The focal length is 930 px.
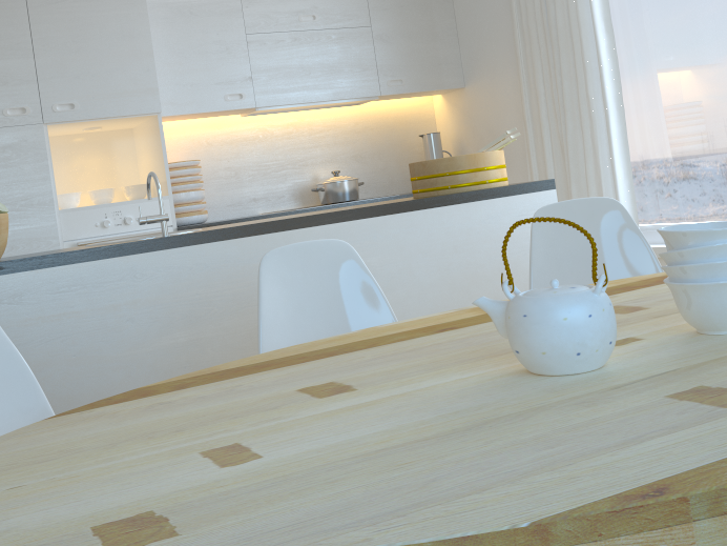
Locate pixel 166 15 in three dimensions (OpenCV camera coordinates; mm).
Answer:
(-1064, -1391, 4884)

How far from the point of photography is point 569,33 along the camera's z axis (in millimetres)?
4733

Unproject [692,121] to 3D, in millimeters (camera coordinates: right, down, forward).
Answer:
(1525, -705, 4377)

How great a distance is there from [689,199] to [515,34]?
1348 mm

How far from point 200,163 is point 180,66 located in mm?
663

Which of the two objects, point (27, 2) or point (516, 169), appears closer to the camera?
point (27, 2)

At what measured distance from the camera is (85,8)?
4.49 metres

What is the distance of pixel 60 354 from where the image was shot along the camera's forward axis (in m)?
2.75

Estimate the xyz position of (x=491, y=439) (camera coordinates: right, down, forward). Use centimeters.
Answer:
(14, 18, 102)

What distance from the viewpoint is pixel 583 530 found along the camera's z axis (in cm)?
78

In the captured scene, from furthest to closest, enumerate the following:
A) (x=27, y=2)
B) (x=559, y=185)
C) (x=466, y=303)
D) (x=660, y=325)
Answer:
1. (x=559, y=185)
2. (x=27, y=2)
3. (x=466, y=303)
4. (x=660, y=325)

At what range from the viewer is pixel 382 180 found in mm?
5942

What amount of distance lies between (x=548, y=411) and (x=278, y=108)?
4314mm

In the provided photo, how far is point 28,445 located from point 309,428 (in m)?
0.41

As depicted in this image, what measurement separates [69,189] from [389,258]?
2.51 m

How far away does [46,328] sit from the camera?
8.95 ft

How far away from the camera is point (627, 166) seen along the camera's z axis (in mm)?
4604

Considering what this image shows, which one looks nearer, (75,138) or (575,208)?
(575,208)

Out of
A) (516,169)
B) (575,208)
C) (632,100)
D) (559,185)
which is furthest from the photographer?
(516,169)

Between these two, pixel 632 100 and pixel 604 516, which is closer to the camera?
pixel 604 516

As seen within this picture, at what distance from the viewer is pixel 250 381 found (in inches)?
60.0

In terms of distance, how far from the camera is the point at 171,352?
2.90 metres

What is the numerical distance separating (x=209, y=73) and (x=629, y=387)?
419 cm
